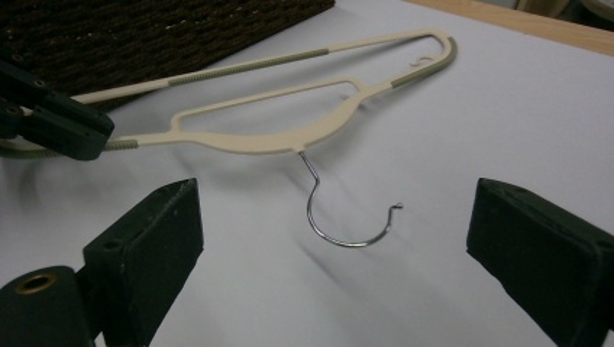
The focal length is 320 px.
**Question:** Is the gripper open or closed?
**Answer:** The gripper is open.

**Question:** Please determine how far apart the surface at (199, 90) and the surface at (332, 263) are.
**Answer:** About 228mm.

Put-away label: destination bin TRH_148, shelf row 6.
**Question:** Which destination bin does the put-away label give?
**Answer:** The destination bin is TRH_148.

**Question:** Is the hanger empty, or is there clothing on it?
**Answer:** The hanger is empty, with no clothing on it.

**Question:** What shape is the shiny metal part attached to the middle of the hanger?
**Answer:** It is a curved hook shape.

**Question:** How distant is the surface at (210, 41) from the hook at (351, 245)?
**Answer:** About 264mm.

